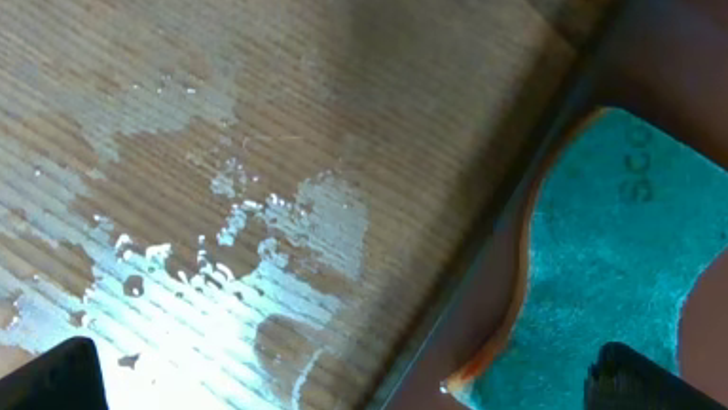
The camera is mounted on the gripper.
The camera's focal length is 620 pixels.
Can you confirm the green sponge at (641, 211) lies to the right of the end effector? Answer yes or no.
yes
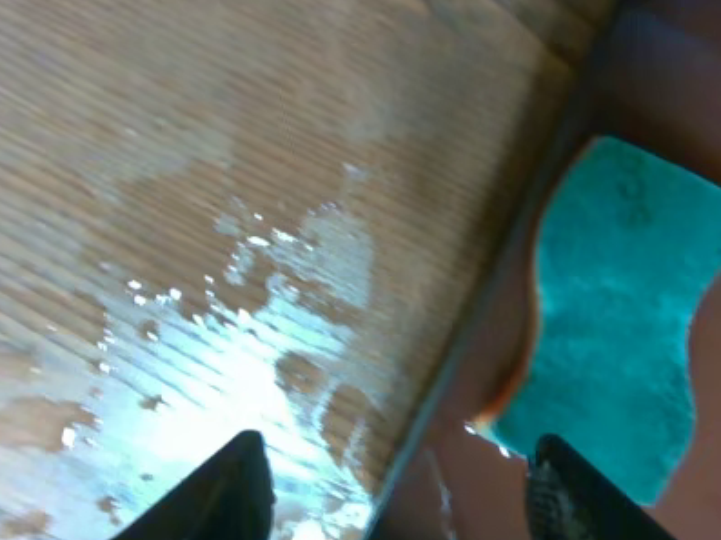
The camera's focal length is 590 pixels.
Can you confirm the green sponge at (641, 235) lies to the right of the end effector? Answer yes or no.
yes
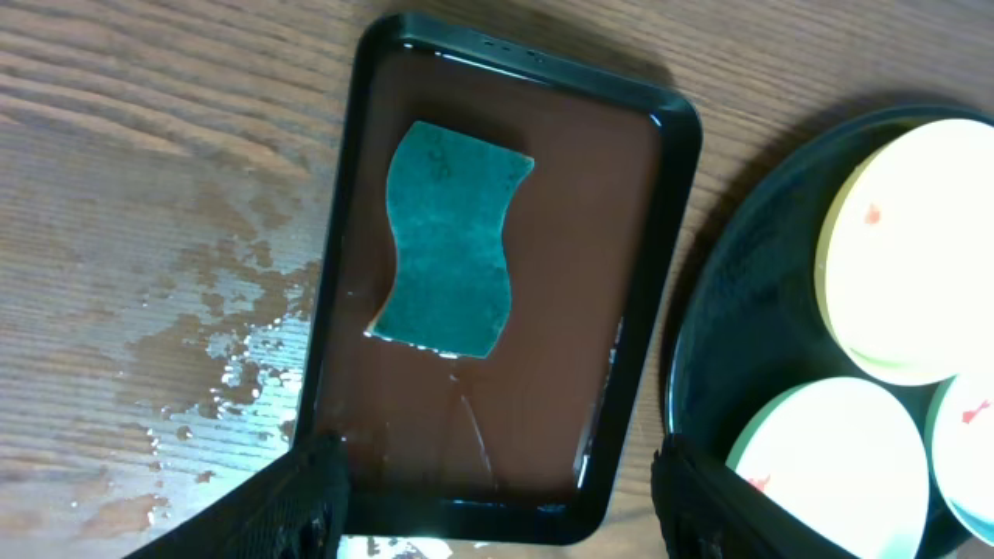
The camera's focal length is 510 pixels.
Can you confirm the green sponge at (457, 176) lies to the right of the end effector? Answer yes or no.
no
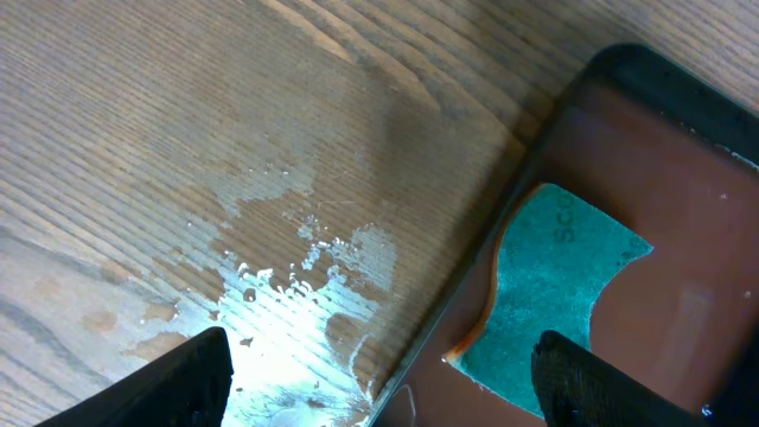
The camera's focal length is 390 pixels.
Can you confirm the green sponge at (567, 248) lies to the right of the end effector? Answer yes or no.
yes
